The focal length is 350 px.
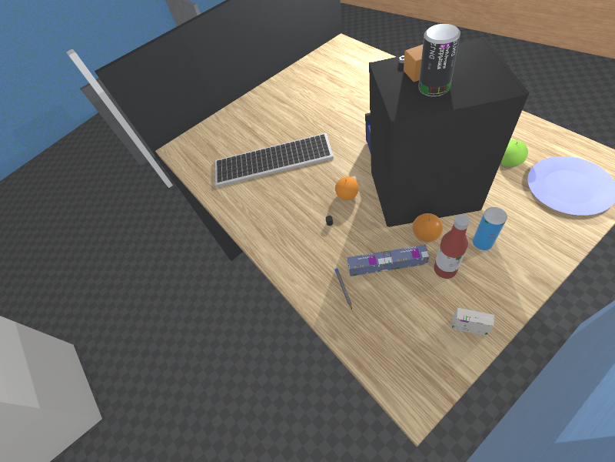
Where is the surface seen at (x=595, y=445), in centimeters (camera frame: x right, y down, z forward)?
(51.8, 38.5, 62.9)

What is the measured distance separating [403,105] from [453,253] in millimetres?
360

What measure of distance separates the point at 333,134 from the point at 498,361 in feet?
4.284

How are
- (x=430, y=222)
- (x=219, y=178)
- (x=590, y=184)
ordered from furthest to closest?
(x=219, y=178)
(x=590, y=184)
(x=430, y=222)

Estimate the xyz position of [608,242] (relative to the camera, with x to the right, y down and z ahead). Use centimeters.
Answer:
(161.2, 6.0, 187.2)

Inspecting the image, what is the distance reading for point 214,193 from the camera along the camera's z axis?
1.249 m

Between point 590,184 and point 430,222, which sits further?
point 590,184

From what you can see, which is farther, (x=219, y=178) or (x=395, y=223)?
(x=219, y=178)

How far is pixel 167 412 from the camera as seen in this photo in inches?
69.50

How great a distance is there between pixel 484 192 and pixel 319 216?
1.572ft

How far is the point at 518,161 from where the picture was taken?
3.449ft

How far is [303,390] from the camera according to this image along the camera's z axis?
5.635ft

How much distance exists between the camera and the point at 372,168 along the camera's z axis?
3.724ft

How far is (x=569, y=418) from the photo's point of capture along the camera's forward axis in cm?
84.1

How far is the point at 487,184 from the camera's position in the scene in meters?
0.934

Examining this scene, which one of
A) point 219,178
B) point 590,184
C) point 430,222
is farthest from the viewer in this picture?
point 219,178

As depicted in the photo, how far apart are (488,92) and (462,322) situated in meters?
0.506

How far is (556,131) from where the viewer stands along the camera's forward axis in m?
1.149

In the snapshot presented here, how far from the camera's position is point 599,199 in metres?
0.977

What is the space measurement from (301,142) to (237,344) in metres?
1.173

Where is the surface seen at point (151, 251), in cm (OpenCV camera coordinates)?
(-104.7, 13.7, 235.1)

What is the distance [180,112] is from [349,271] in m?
0.966
